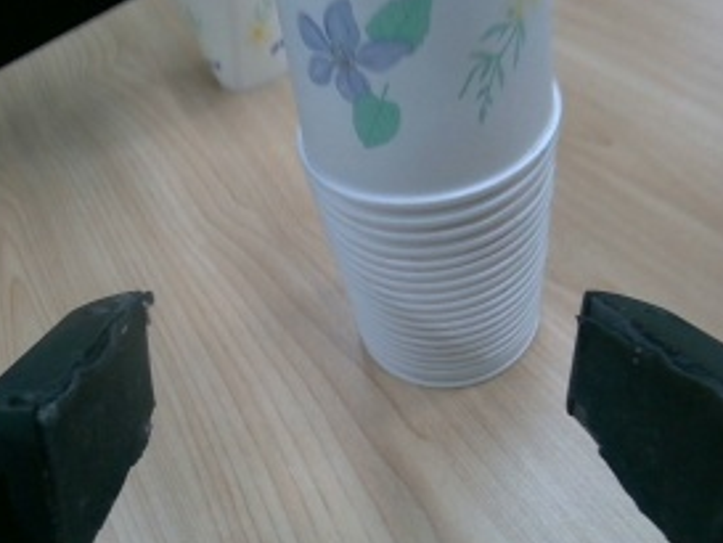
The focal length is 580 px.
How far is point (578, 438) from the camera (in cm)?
19.7
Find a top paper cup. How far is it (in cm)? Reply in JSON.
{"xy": [419, 49], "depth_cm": 11.8}
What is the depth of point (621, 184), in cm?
25.6
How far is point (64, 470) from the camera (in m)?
0.07
